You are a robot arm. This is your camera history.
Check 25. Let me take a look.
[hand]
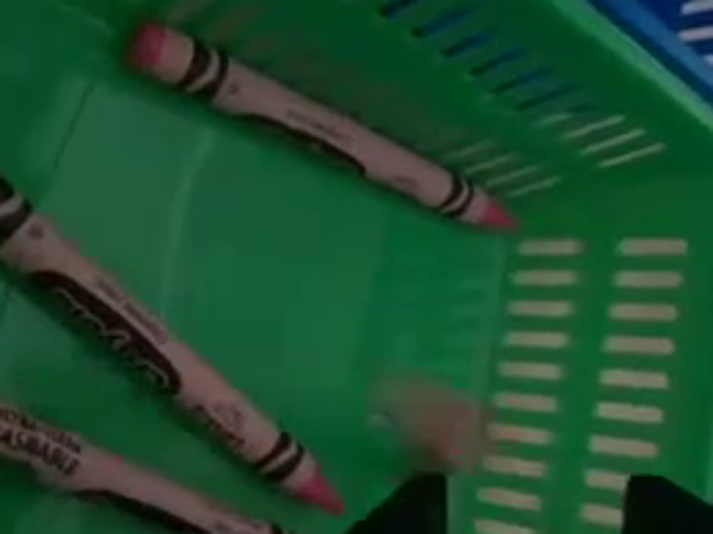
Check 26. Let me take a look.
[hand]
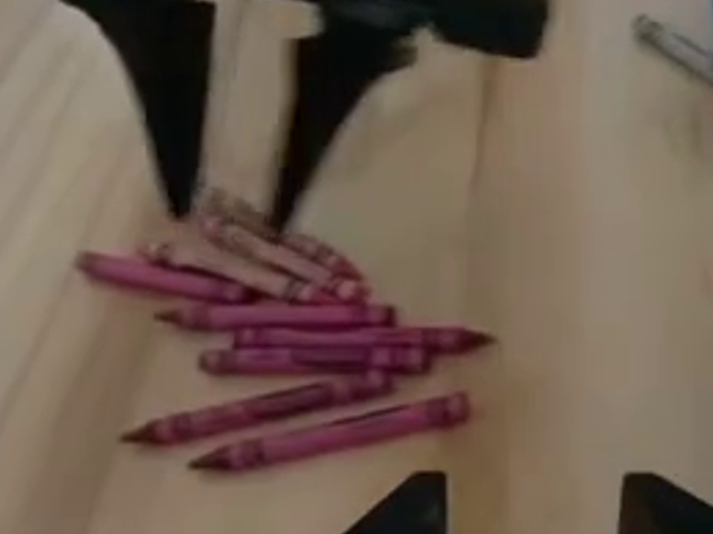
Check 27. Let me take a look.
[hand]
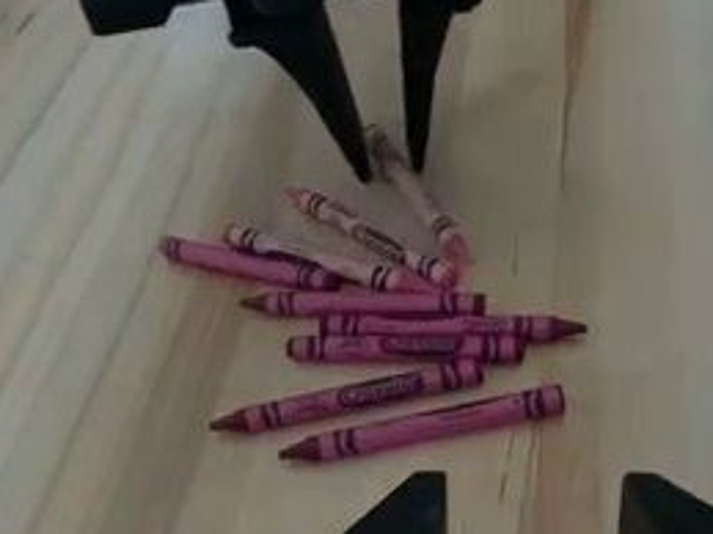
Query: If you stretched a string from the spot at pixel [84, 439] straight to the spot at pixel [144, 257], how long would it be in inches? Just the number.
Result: 3.4
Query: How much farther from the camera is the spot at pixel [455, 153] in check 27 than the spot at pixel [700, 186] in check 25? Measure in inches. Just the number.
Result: 7.6
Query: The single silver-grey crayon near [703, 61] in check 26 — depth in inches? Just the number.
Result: 14.9
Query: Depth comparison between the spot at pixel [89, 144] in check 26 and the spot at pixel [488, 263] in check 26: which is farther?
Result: spot at pixel [89, 144] in check 26
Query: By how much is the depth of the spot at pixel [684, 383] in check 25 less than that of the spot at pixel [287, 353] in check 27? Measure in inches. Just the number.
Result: 5.5
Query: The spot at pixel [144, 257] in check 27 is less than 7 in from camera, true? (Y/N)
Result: N.
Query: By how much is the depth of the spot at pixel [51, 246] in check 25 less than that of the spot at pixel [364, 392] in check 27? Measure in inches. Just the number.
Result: 6.1
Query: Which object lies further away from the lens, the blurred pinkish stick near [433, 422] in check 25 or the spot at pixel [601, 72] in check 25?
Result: blurred pinkish stick near [433, 422] in check 25
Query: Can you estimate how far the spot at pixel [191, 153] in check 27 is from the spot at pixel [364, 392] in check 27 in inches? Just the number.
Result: 6.7
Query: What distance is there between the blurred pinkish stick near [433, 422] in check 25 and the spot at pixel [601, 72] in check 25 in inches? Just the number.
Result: 3.1
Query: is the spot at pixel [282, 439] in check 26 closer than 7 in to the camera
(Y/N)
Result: N.
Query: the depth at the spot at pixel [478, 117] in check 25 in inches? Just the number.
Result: 6.6
